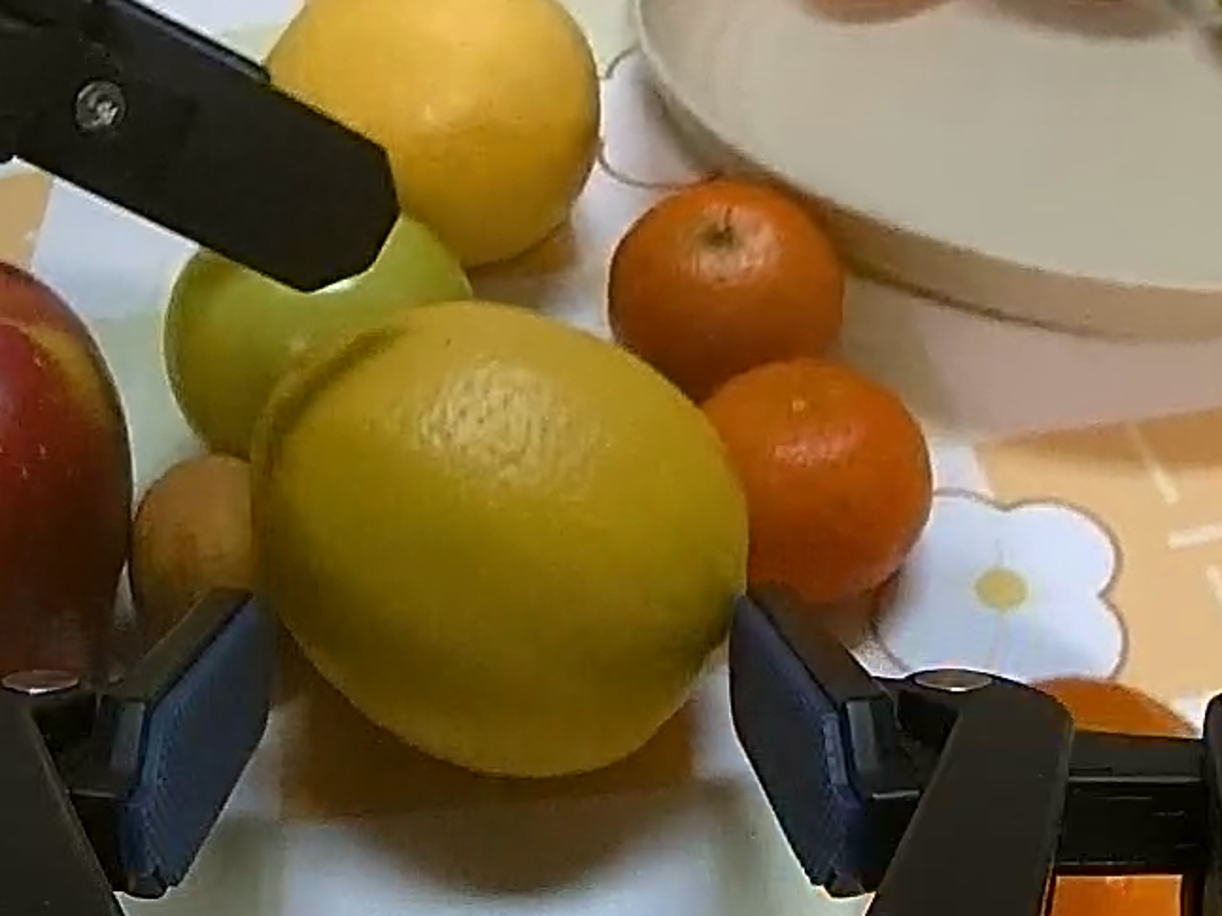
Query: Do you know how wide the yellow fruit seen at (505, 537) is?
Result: 5.3 cm
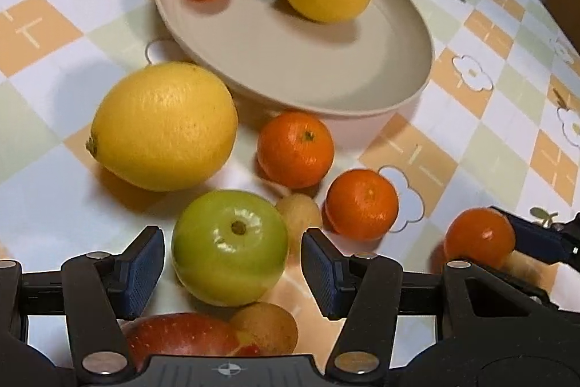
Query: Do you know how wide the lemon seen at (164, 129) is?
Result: 5.8 cm
